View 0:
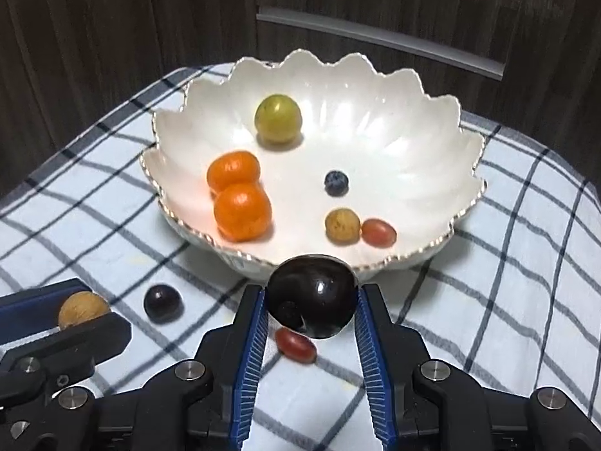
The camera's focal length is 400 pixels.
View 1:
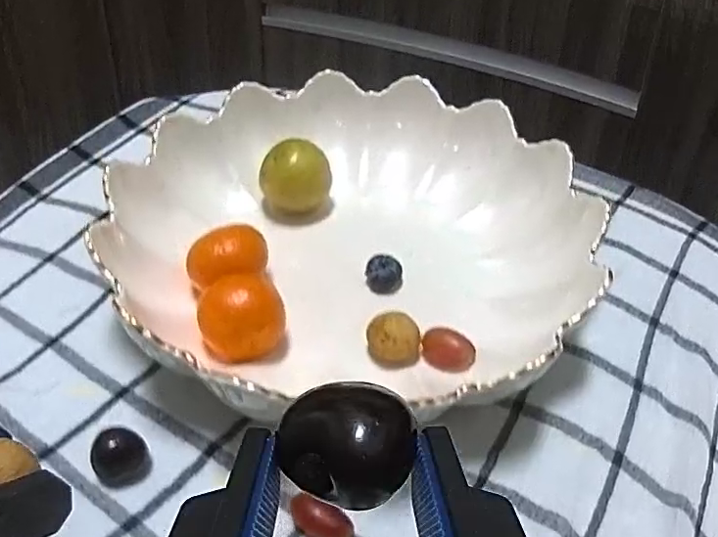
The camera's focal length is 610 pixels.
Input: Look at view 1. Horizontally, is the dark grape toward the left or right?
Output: Left.
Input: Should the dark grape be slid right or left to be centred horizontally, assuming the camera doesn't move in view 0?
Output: Right.
